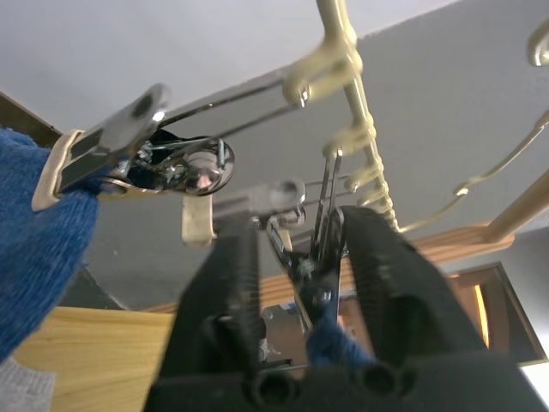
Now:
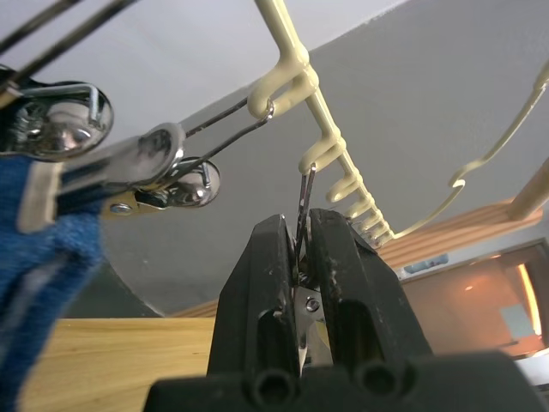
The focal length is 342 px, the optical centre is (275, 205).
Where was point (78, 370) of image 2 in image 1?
[53, 361]
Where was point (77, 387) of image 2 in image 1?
[50, 379]
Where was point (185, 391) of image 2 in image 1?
on the gripper
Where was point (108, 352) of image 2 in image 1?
[84, 344]
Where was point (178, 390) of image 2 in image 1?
on the gripper
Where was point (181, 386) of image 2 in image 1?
on the gripper
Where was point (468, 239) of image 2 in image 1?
[444, 257]
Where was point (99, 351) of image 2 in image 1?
[76, 342]
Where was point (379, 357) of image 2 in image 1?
on the gripper
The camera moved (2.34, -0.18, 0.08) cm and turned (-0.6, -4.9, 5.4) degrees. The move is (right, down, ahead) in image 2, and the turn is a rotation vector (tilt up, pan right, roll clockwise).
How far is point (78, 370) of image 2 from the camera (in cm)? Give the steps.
Same point in image 1: (53, 361)
Lens distortion: small
With the camera's turn undone = (53, 361) rotated by (0.6, 4.9, -5.4) degrees = (108, 367)
Shift in x = 108 − 78 = 30 px
Pixels from centre = 108 − 275 = -167 px
Depth = (focal length × move right − pixels from centre × move ahead) / shift = (342 × 2.34 − (-167) × 0.08) / 30 = (800.28 − (-13.36)) / 30 = 813.64 / 30 = 27.1 cm
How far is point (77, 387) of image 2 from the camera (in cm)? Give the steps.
Same point in image 1: (50, 379)
Lens distortion: small
With the camera's turn undone = (50, 379) rotated by (0.6, 4.9, -5.4) degrees = (107, 384)
Shift in x = 107 − 77 = 30 px
Pixels from centre = 107 − 275 = -168 px
Depth = (focal length × move right − pixels from centre × move ahead) / shift = (342 × 2.34 − (-168) × 0.08) / 30 = (800.28 − (-13.44)) / 30 = 813.72 / 30 = 27.1 cm
